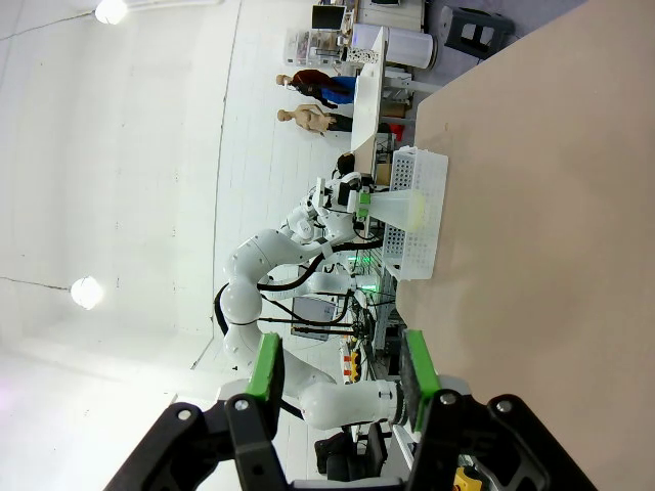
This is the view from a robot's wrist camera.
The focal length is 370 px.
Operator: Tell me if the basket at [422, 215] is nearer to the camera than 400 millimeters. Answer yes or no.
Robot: no
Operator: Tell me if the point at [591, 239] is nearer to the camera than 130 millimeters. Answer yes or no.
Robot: no
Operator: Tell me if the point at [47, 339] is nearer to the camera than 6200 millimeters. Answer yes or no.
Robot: yes
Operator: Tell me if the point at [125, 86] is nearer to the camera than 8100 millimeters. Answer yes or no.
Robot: yes
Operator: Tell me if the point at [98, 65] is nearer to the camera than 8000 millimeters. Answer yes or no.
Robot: yes
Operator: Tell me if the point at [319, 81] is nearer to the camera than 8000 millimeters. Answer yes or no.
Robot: yes
